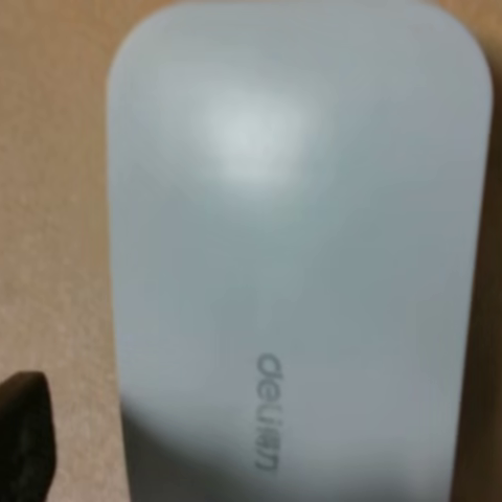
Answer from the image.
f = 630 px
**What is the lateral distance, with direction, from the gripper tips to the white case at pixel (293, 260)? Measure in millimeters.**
1 mm left, roughly.

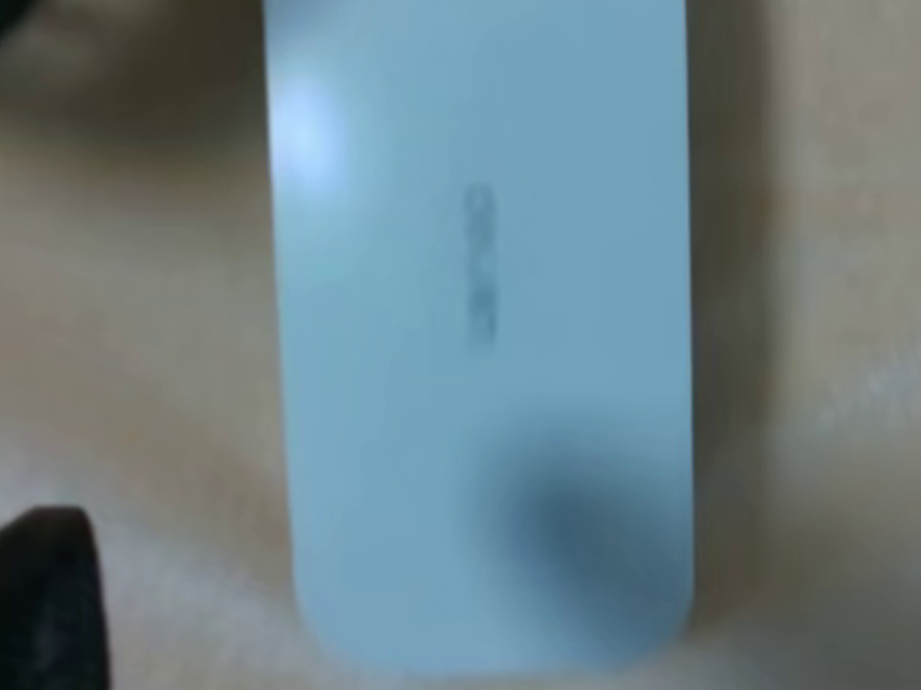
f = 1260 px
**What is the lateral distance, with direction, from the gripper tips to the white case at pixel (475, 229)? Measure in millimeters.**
14 mm left, roughly.

